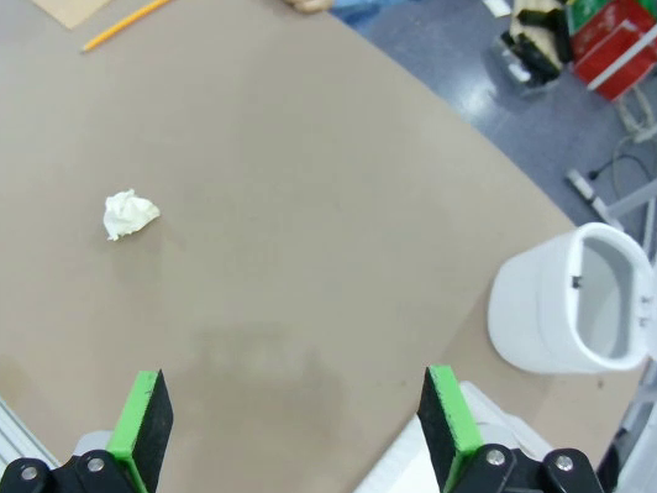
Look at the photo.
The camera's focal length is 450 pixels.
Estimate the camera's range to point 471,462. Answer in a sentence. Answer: In camera coordinates, point 471,462 has a depth of 9.2 cm.
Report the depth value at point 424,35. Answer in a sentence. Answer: The camera's distance to point 424,35 comes out to 172.9 cm.
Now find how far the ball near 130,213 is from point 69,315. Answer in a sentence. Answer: Going straight from point 69,315 to the ball near 130,213 covers 12.1 cm.
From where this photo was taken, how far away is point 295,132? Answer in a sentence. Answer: The scene depth at point 295,132 is 48.4 cm.
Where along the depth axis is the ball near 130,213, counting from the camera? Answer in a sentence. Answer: The z-distance from the camera to the ball near 130,213 is 39.8 cm.
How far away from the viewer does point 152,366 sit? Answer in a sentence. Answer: The range from the camera to point 152,366 is 39.4 cm.
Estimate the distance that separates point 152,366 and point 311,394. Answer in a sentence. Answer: distance from point 152,366 to point 311,394 is roughly 15.6 cm
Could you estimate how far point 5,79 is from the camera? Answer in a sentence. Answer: Point 5,79 appears at a camera distance of 43.0 cm.
